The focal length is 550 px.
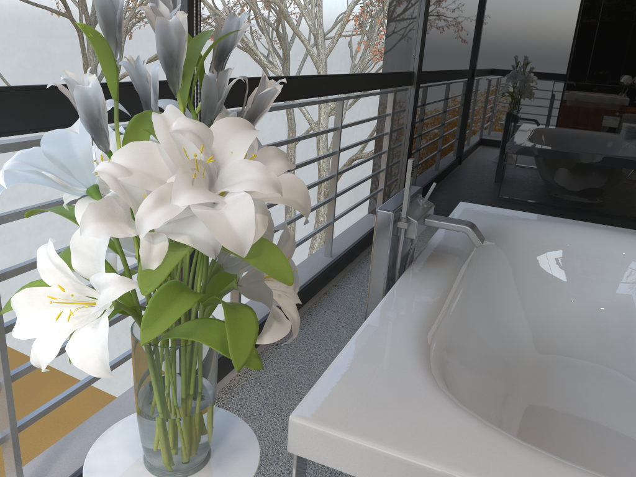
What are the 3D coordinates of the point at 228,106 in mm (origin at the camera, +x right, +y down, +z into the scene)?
(-285, -402, 1751)

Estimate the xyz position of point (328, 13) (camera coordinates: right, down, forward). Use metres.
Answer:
(0.06, -1.34, 3.37)

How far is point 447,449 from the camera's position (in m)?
1.02

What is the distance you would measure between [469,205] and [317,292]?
87 cm

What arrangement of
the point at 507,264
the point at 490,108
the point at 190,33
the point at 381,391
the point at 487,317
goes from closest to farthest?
the point at 381,391 → the point at 190,33 → the point at 487,317 → the point at 507,264 → the point at 490,108

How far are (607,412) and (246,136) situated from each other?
184 centimetres

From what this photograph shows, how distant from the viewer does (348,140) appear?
12.7 ft

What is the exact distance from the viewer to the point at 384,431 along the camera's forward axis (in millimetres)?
1054

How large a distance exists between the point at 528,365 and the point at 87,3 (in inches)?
94.2

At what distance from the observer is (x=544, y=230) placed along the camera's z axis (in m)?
2.49

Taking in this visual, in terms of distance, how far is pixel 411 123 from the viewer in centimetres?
390

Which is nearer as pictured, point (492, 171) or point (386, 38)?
point (492, 171)

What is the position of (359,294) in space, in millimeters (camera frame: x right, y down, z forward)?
(217, 316, 2851)

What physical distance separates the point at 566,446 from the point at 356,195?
2.59 metres

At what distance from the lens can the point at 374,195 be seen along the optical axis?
609cm

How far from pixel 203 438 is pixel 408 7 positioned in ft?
20.4

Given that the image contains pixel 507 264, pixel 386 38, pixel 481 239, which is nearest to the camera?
pixel 481 239

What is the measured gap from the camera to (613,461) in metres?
1.72

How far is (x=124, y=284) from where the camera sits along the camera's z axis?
0.69 meters

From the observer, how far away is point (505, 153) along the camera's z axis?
12.3ft

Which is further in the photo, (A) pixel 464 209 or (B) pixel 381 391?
(A) pixel 464 209

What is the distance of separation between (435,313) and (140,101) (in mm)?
983

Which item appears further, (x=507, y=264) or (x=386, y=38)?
(x=386, y=38)
